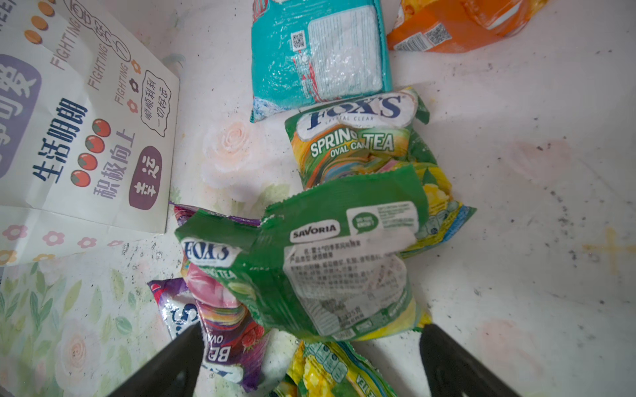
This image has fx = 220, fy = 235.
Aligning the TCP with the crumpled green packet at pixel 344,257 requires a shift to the right.
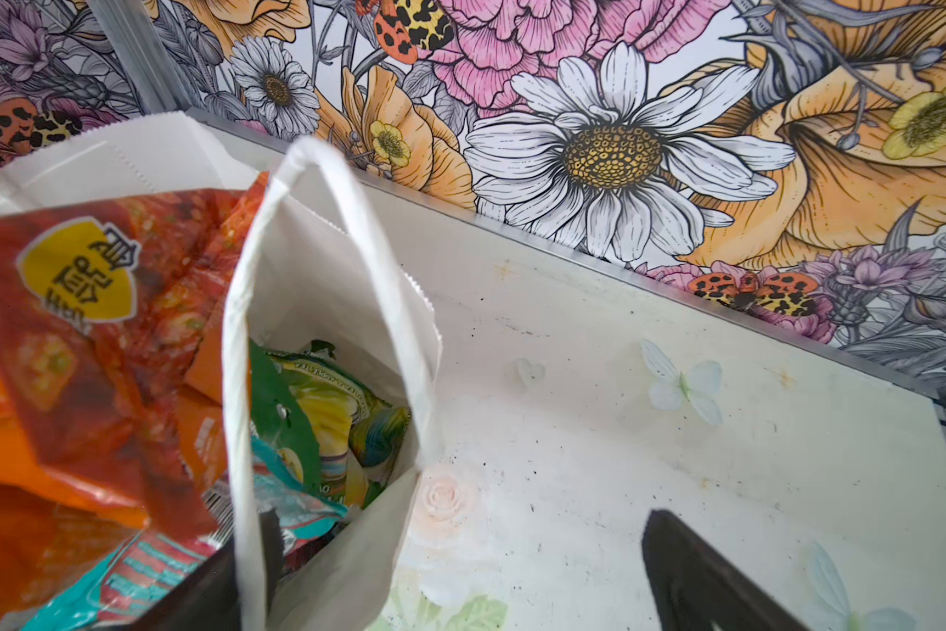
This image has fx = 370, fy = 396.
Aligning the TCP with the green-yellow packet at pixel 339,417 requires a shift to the left.
